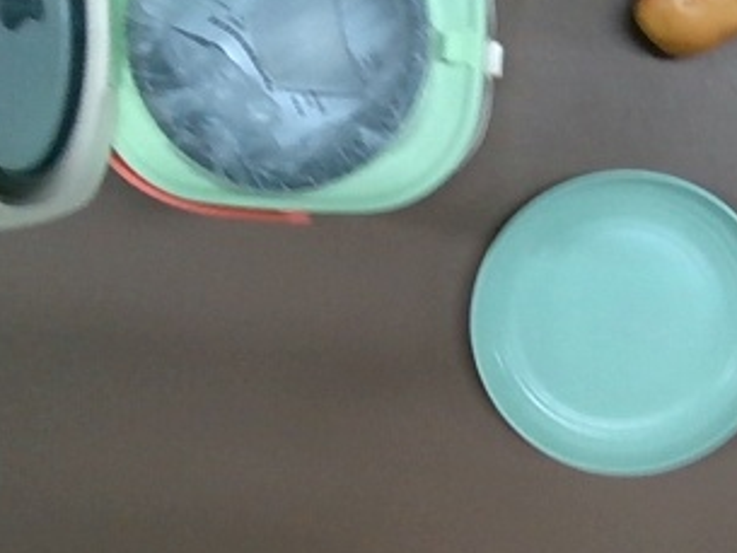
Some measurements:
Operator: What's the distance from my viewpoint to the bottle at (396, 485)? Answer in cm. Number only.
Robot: no bottle in view
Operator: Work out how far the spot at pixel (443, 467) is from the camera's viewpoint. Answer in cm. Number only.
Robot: 63.5
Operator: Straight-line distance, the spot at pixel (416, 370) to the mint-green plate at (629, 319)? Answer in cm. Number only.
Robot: 14.6
